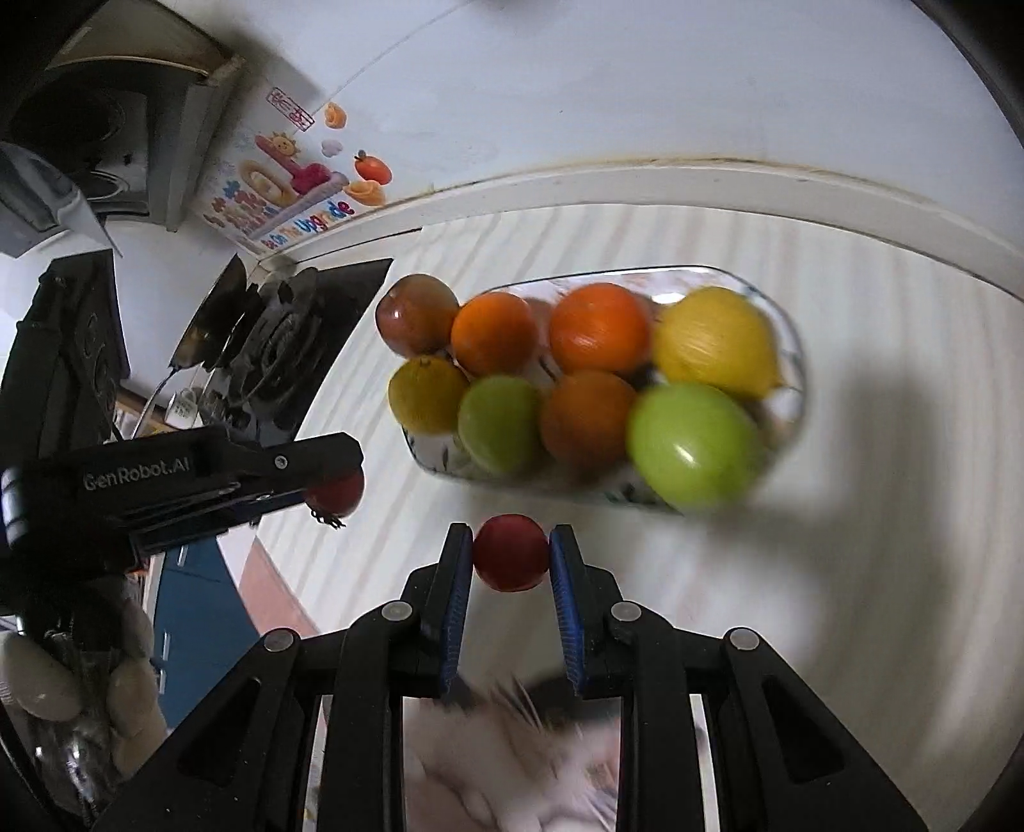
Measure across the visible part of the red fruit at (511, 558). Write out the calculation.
True size ≈ 2.5 cm
Edges: (511, 514), (511, 591)
Apparent size = 591 − 514 = 77 px
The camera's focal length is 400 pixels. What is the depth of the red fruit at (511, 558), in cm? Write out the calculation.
Distance = focal length × true size / apparent size = 400 × 2.5 / 77 = 13.0 cm
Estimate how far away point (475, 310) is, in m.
0.26
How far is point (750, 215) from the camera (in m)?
0.24
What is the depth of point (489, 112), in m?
0.27
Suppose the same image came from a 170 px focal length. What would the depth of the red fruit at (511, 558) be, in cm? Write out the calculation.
Distance = focal length × true size / apparent size = 170 × 2.5 / 77 = 5.5 cm
